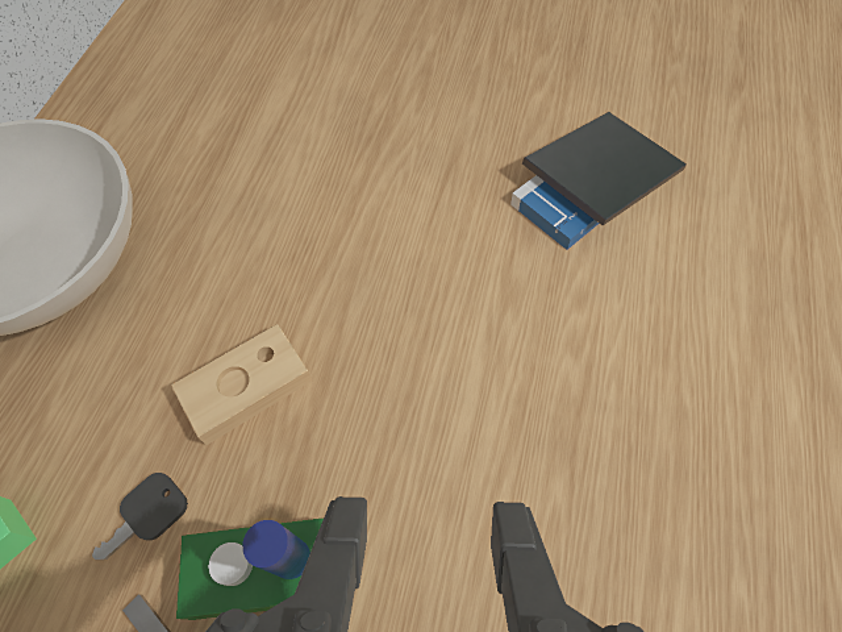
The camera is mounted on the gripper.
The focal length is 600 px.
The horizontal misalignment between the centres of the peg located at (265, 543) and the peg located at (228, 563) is 24 mm.
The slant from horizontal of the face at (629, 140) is 12 degrees.
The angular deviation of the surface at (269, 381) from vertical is 90 degrees.
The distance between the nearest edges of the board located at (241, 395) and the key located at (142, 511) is 22 mm.
